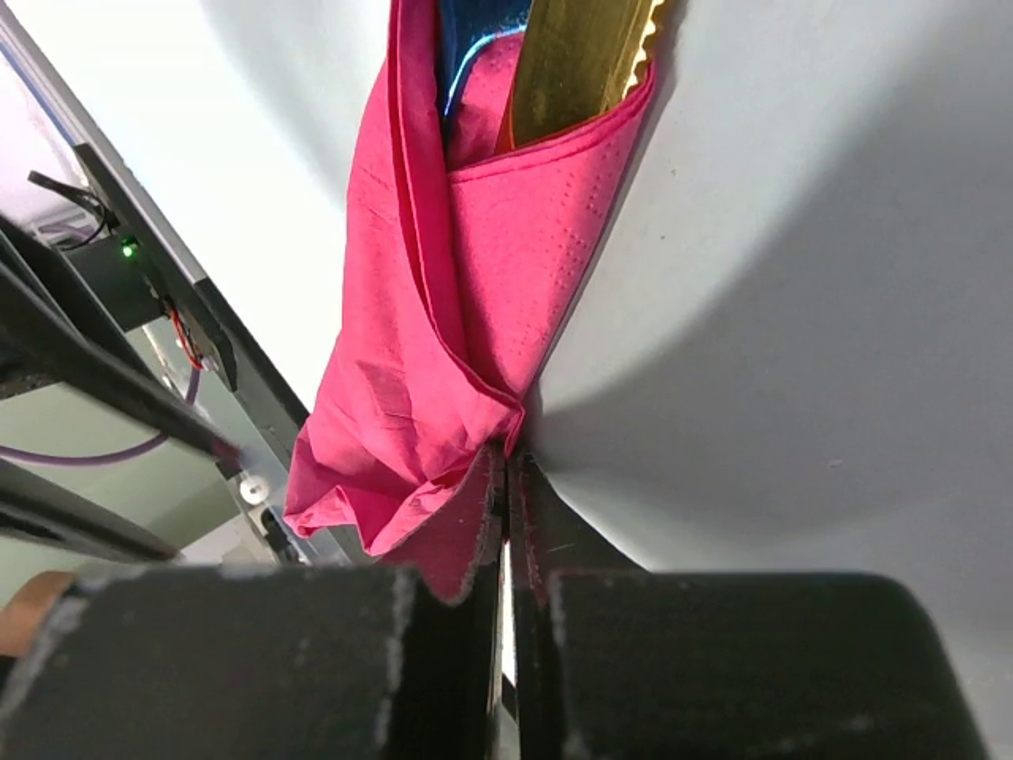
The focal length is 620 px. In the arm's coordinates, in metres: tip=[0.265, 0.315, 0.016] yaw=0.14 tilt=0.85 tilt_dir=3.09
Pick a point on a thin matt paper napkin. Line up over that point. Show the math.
Thin matt paper napkin: at (459, 317)
Going straight down, the gripper lands at: (521, 445)
Gap right in the image ≈ -0.004 m
Gap up in the image ≈ 0.042 m
Image right, in the arm's axes = (cos(yaw), sin(yaw)) = (cos(0.14), sin(0.14)) = (0.990, 0.140)
Image up, in the arm's axes = (-sin(yaw), cos(yaw)) = (-0.140, 0.990)
Move = gap right · image right + gap up · image up = -0.004 · (0.990, 0.140) + 0.042 · (-0.140, 0.990) = (-0.010, 0.041) m
New position = tip + move = (0.265, 0.315) + (-0.010, 0.041) = (0.255, 0.356) m
Distance to move = √((-0.010)² + 0.041²) = 0.042 m
Already lined up (within 0.02 m)? 0.042 ≥ 0.02, so no
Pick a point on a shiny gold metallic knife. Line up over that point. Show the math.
Shiny gold metallic knife: at (578, 72)
Going straight down, the gripper lands at: (521, 445)
Gap right in the image ≈ 0.019 m
Gap up in the image ≈ 0.090 m
Image right, in the arm's axes = (cos(yaw), sin(yaw)) = (cos(0.14), sin(0.14)) = (0.990, 0.140)
Image up, in the arm's axes = (-sin(yaw), cos(yaw)) = (-0.140, 0.990)
Move = gap right · image right + gap up · image up = 0.019 · (0.990, 0.140) + 0.090 · (-0.140, 0.990) = (0.006, 0.092) m
New position = tip + move = (0.265, 0.315) + (0.006, 0.092) = (0.271, 0.407) m
Distance to move = √(0.006² + 0.092²) = 0.092 m
Already lined up (within 0.02 m)? 0.092 ≥ 0.02, so no
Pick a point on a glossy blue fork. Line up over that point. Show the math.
Glossy blue fork: at (475, 40)
Going straight down, the gripper lands at: (521, 445)
Gap right in the image ≈ -0.001 m
Gap up in the image ≈ 0.090 m
Image right, in the arm's axes = (cos(yaw), sin(yaw)) = (cos(0.14), sin(0.14)) = (0.990, 0.140)
Image up, in the arm's axes = (-sin(yaw), cos(yaw)) = (-0.140, 0.990)
Move = gap right · image right + gap up · image up = -0.001 · (0.990, 0.140) + 0.090 · (-0.140, 0.990) = (-0.014, 0.089) m
New position = tip + move = (0.265, 0.315) + (-0.014, 0.089) = (0.251, 0.404) m
Distance to move = √((-0.014)² + 0.089²) = 0.090 m
Already lined up (within 0.02 m)? 0.090 ≥ 0.02, so no
